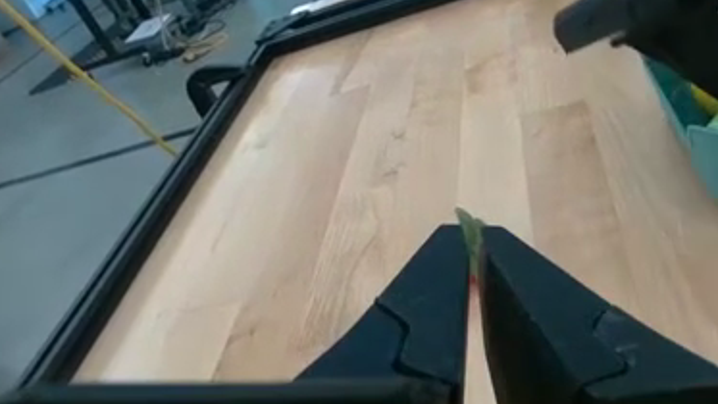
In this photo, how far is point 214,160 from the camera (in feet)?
1.982

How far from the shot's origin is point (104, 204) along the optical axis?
111.34 inches

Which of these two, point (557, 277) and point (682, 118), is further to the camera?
point (682, 118)

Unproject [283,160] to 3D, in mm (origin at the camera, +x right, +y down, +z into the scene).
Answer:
(-64, -37, 546)

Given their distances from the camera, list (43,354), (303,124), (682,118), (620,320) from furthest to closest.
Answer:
(303,124)
(43,354)
(682,118)
(620,320)

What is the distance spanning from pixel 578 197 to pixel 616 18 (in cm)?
12.1

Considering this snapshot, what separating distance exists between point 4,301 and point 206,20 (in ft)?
9.103

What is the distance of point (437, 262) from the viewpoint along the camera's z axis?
0.294ft

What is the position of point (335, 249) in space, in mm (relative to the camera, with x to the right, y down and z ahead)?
(-14, 30, 415)

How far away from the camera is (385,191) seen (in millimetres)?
444

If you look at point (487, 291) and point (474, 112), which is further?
point (474, 112)

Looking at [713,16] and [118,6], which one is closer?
[713,16]

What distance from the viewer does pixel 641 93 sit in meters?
0.406

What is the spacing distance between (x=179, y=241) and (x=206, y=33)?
4.148m

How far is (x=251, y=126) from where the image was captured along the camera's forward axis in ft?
2.069

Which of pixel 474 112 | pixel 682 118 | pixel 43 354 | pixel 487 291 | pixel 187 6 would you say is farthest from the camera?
pixel 187 6

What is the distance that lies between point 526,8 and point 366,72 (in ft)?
0.561

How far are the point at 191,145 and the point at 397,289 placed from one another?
0.571m

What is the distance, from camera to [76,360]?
43.0 centimetres

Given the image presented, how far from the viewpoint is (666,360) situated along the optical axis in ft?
0.199

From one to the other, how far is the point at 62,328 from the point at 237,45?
365.1cm

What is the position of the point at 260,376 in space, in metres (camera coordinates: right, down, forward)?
(-0.052, 0.093, 0.352)

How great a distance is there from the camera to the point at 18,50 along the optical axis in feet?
19.874
